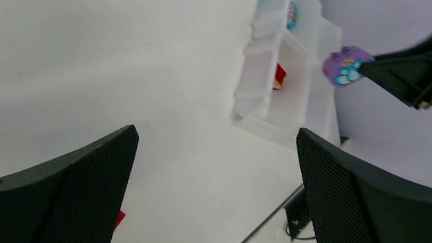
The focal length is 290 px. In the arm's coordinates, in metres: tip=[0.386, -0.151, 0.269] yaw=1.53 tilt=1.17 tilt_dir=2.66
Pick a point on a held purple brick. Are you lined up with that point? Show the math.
Held purple brick: at (347, 65)
Spot straight below the gripper: (64, 126)
Error right in the picture: about 0.281 m
Error up in the picture: about 0.088 m
Picture right, in the arm's axes = (cos(yaw), sin(yaw)) = (cos(1.53), sin(1.53)) = (0.041, 0.999)
Picture up, in the arm's axes = (-sin(yaw), cos(yaw)) = (-0.999, 0.041)
Move = error right * picture right + error up * picture up = 0.281 * (0.041, 0.999) + 0.088 * (-0.999, 0.041) = (-0.076, 0.284) m
Goal = tip + move = (0.386, -0.151) + (-0.076, 0.284) = (0.310, 0.133) m
Length of the move = sqrt((-0.076)^2 + 0.284^2) = 0.294 m
Lined up (within 0.02 m)? 0.294 >= 0.02, so no
